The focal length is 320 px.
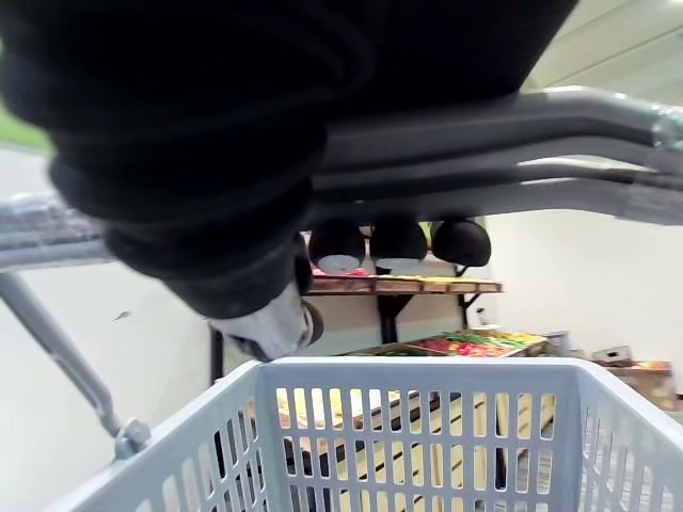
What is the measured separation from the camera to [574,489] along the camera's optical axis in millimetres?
215

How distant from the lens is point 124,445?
15.4cm

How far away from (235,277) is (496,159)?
6.6 centimetres

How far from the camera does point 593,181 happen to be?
78 millimetres

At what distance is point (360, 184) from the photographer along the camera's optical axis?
84mm

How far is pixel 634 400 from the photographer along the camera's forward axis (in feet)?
0.564

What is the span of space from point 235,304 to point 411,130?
0.184 feet

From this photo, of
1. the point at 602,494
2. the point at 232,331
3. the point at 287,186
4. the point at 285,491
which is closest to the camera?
the point at 287,186

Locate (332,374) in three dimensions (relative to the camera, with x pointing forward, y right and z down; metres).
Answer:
(0.270, -0.001, 0.089)

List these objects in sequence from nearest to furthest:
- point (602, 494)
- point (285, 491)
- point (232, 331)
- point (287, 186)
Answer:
point (287, 186), point (232, 331), point (602, 494), point (285, 491)

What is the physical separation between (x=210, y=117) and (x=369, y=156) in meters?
0.040

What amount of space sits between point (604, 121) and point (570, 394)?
22.0cm

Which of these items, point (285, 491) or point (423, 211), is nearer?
point (423, 211)

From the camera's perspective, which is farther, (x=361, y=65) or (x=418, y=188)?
(x=418, y=188)

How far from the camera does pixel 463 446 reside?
25.3cm

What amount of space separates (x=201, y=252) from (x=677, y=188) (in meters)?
0.104

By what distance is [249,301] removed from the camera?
0.242 ft

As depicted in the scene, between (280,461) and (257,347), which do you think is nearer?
(257,347)

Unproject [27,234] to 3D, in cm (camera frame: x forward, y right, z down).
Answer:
(9.7, -9.3, -1.0)

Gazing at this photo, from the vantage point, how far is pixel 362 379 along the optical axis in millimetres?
266

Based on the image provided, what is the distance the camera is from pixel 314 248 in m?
0.091

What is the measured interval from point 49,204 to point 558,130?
13.9 centimetres

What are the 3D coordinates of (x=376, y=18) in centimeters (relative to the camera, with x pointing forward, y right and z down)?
(5.3, 0.7, -4.1)
